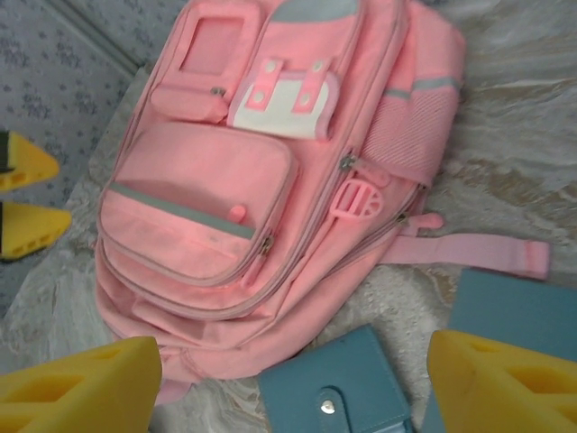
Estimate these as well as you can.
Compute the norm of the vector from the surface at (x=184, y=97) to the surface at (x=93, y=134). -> about 41.6 cm
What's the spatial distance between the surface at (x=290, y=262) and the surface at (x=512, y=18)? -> about 31.2 cm
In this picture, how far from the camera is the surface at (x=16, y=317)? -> about 54.8 cm
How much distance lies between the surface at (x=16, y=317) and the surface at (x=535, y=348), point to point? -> about 67.4 cm
